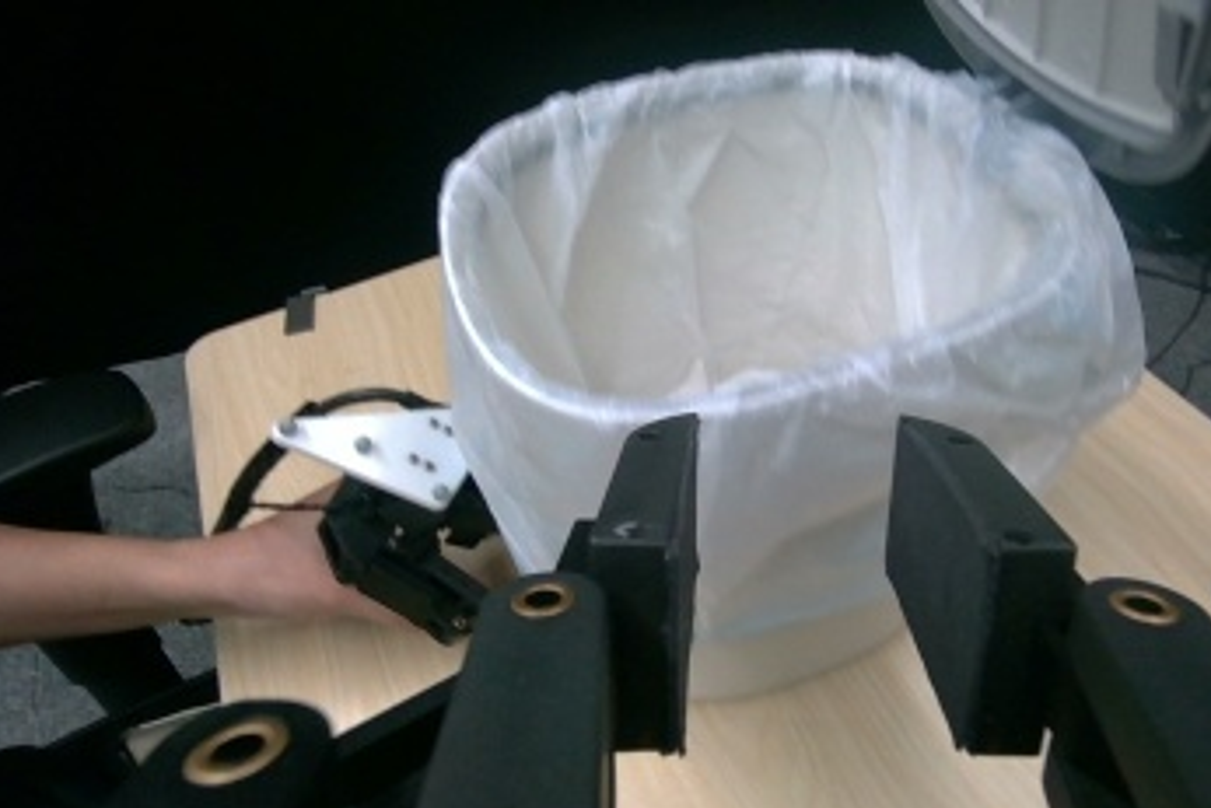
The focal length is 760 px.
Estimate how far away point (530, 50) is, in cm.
121.0
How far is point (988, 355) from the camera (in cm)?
21.6
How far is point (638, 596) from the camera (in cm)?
7.3
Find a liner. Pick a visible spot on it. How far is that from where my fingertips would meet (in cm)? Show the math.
Where the fingertips would meet: at (780, 464), depth ~ 11.2 cm
Liner: at (803, 295), depth ~ 41.3 cm
Ahead = object depth - fingertip depth = 41.3 - 11.2 = 30.1 cm
Right of the fingertips ~ 3.6 cm
Down from the fingertips ~ -7.4 cm
Straight-line distance = sqrt(ahead**2 + right**2 + down**2) = sqrt(30.1**2 + 3.6**2 + (-7.4)**2) = 31.2 cm
